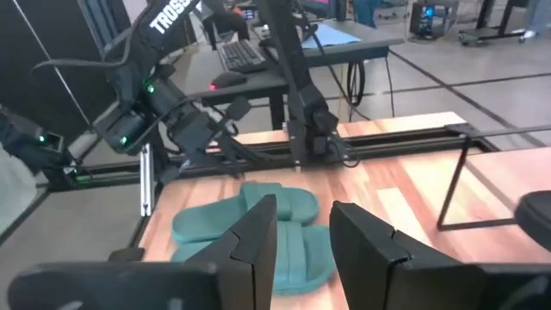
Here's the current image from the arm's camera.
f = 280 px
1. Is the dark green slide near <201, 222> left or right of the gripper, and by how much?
Probably 0.141 meters to the left.
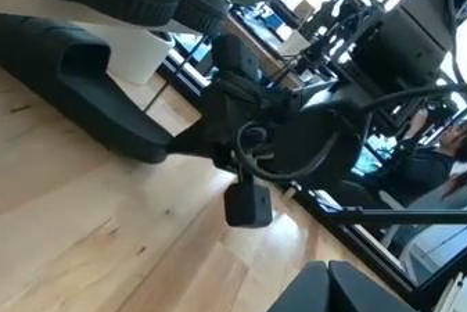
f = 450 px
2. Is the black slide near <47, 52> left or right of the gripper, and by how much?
Probably 0.234 meters to the left.
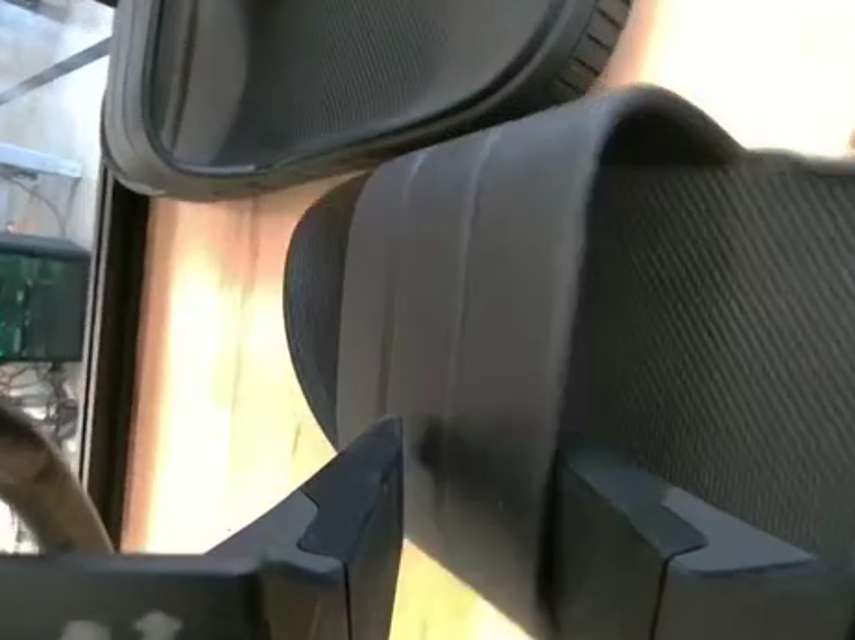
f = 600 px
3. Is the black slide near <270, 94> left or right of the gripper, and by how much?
Probably 0.058 meters to the left.
